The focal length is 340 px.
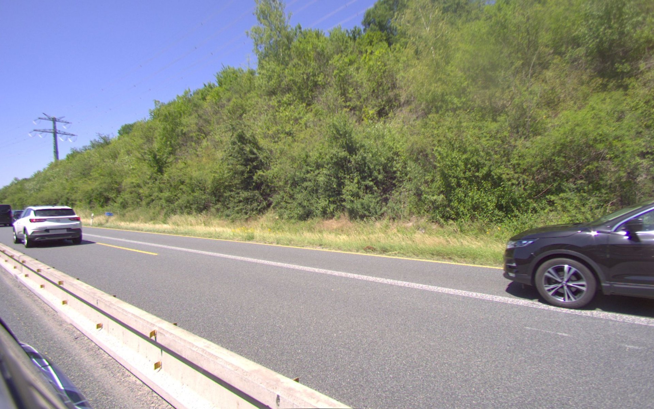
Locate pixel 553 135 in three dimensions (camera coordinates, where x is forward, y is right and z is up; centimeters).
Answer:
(1075, 731, 209)

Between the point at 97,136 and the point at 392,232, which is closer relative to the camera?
the point at 392,232

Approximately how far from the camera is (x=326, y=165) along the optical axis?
1617 centimetres

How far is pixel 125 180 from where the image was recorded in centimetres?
3558

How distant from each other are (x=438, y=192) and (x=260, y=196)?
10460 millimetres

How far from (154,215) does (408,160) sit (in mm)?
21642

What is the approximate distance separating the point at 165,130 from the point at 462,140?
31677 mm

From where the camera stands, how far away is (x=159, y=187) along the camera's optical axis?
28.1 m

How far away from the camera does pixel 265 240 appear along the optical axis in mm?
14262

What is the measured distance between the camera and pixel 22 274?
6.95 meters

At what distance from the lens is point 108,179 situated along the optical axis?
116 ft

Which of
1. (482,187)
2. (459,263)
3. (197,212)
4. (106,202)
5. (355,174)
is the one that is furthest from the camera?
(106,202)

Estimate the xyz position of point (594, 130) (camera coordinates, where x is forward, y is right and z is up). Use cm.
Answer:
(929, 746, 192)

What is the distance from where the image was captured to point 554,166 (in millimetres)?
10933

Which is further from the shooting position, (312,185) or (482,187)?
(312,185)

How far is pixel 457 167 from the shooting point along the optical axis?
473 inches

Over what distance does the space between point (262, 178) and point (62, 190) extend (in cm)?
4350

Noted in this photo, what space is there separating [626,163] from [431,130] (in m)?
6.29

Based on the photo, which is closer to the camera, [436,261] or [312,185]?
[436,261]

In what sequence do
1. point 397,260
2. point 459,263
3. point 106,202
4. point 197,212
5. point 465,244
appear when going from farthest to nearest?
1. point 106,202
2. point 197,212
3. point 465,244
4. point 397,260
5. point 459,263

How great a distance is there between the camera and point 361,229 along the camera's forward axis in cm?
1408

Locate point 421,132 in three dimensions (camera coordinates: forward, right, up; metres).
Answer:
(14.52, 4.24, 2.94)

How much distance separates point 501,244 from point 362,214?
19.3ft
